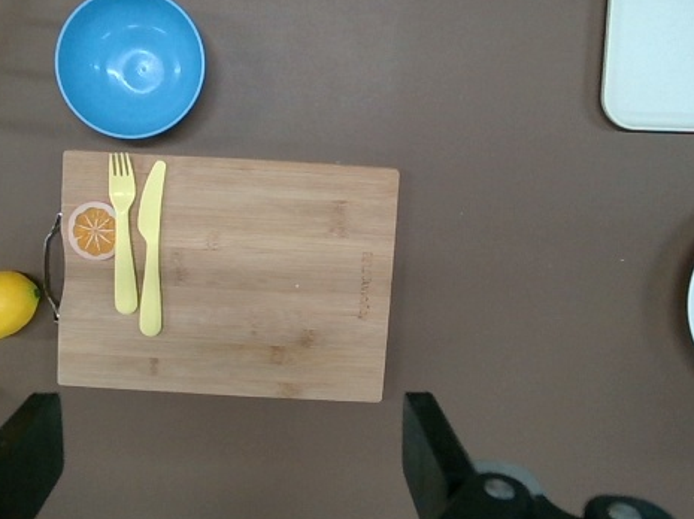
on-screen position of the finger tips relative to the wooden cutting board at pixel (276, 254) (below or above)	below
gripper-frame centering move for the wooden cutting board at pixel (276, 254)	right: 16 millimetres, down: 40 millimetres
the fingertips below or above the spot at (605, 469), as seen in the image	above
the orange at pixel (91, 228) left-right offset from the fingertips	left: 165 millimetres
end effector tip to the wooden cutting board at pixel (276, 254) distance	408 millimetres
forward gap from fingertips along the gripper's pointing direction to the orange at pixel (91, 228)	400 millimetres
